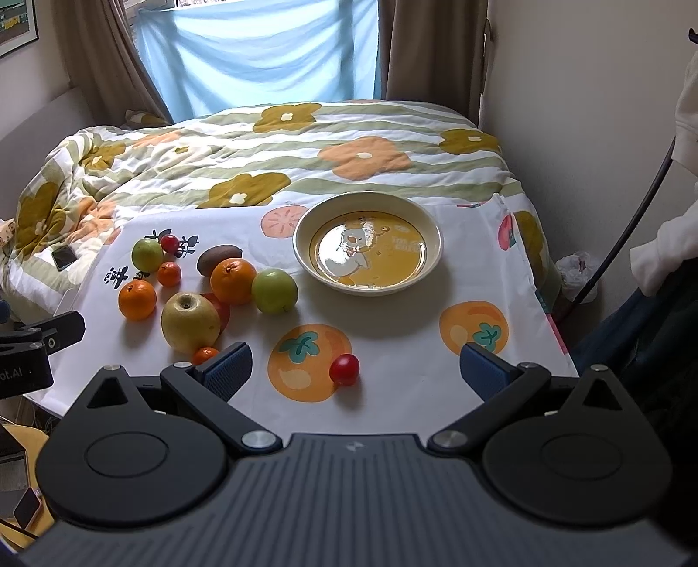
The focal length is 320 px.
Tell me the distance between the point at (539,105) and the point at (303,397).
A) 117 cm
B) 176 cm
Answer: A
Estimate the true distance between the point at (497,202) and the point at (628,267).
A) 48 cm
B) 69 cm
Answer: A
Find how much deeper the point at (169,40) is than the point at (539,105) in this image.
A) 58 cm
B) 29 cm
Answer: B
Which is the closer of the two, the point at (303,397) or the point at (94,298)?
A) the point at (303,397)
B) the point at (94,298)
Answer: A
